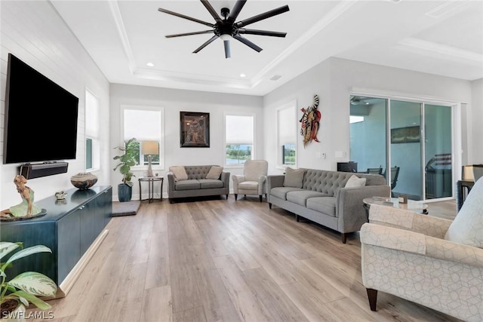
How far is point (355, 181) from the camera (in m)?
3.182
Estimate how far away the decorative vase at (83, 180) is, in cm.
295.5
